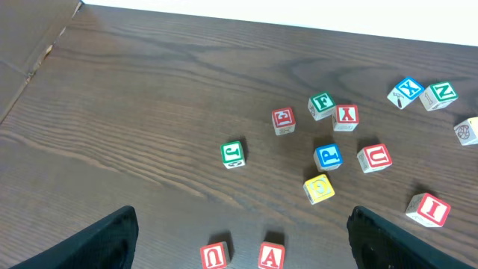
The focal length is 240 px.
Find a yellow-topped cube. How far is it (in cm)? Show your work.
Position in the image: (317, 187)
Edge pixels: (306, 194), (329, 183)
Size in the image = sqrt((329 - 306)**2 + (194 - 183)**2) = 25 px
True size ~ 3.4 cm
Distance from the camera = focal length * true size / size in the image = 240 * 3.4 / 25 = 32.6 cm
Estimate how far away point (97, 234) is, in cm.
7.4
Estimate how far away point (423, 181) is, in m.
0.337
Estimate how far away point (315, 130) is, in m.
0.386
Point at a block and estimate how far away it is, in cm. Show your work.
Position in the image: (427, 209)
Edge pixels: (421, 223), (435, 197)
Size in the image = sqrt((435 - 421)**2 + (223 - 197)**2) = 30 px
True size ~ 3.7 cm
Distance from the camera = focal length * true size / size in the image = 240 * 3.7 / 30 = 29.6 cm
